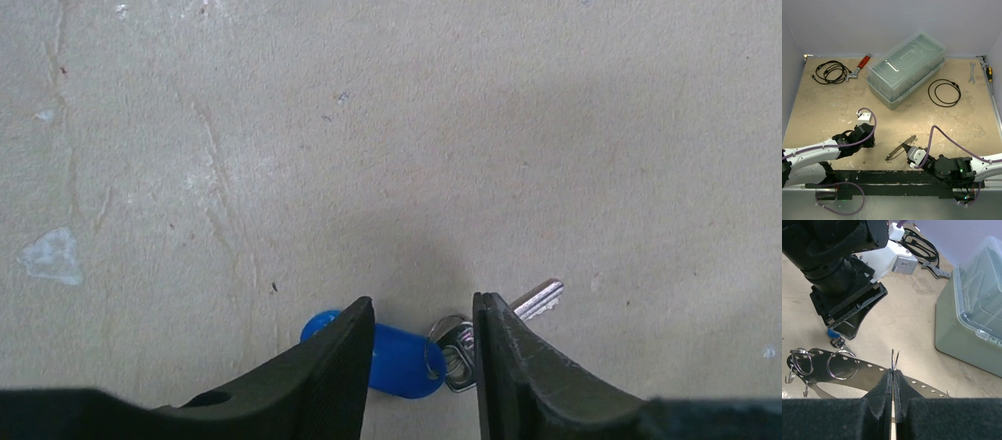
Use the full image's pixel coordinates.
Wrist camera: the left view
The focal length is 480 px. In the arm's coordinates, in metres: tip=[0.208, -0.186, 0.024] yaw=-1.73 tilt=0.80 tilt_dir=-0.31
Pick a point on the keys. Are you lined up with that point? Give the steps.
Keys: pixel (450, 342)
Spot straight below the gripper: (425, 290)
Gap right in the image: about 0.008 m
Gap up in the image: about -0.017 m
Image right, in the arm's axes = (cos(yaw), sin(yaw)) = (cos(-1.73), sin(-1.73)) = (-0.159, -0.987)
Image up, in the arm's axes = (-sin(yaw), cos(yaw)) = (0.987, -0.159)
Move = gap right * image right + gap up * image up = 0.008 * (-0.159, -0.987) + (-0.017) * (0.987, -0.159) = (-0.018, -0.005) m
Goal = tip + move = (0.208, -0.186) + (-0.018, -0.005) = (0.190, -0.191) m
Length of the move = sqrt((-0.018)^2 + (-0.005)^2) = 0.019 m
Lined up (within 0.02 m)? 0.019 < 0.02, so yes
